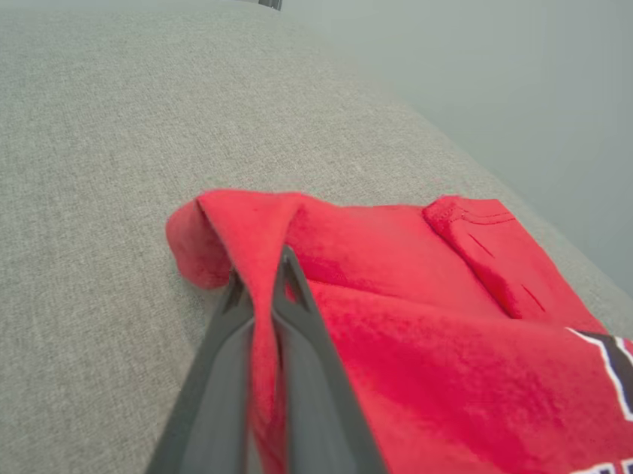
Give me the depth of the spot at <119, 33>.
I'd estimate 11in.

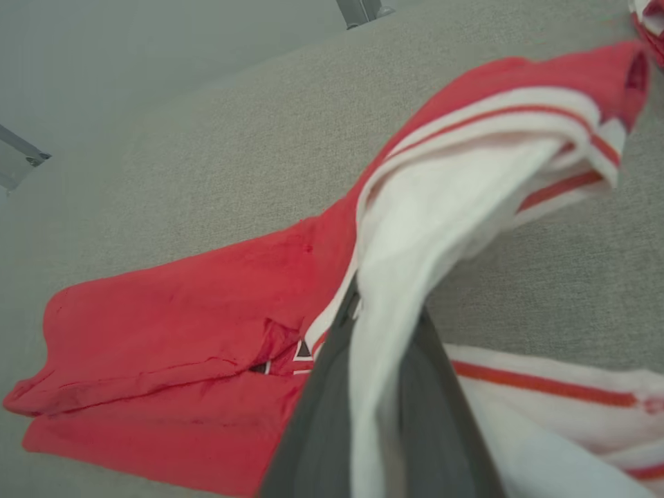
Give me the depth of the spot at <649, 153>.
I'd estimate 6in.

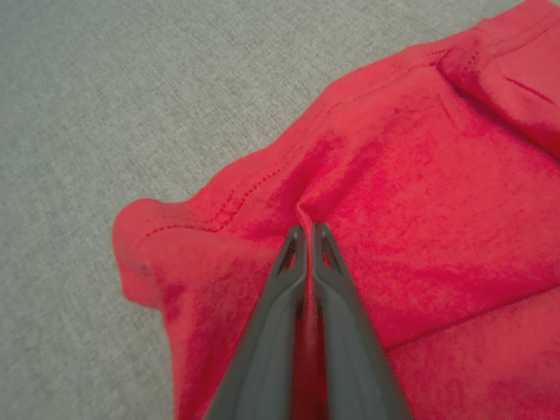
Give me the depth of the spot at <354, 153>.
I'd estimate 4in.

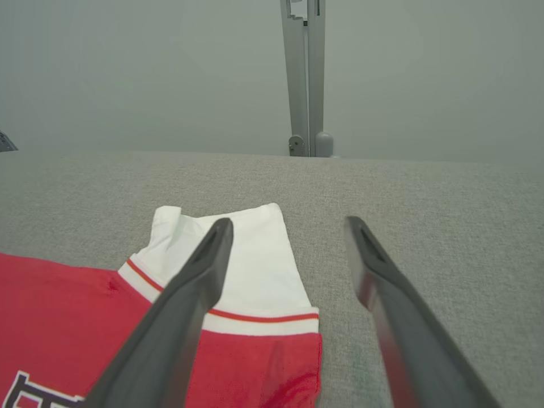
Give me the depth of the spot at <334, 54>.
I'd estimate 19in.

